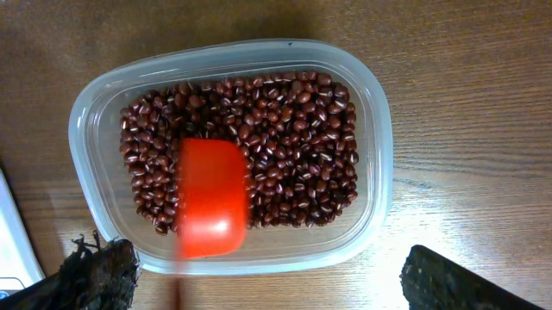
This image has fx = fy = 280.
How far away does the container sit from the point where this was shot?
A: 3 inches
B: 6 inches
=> B: 6 inches
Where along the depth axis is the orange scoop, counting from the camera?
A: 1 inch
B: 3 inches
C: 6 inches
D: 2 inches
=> C: 6 inches
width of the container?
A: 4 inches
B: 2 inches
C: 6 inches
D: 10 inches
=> C: 6 inches
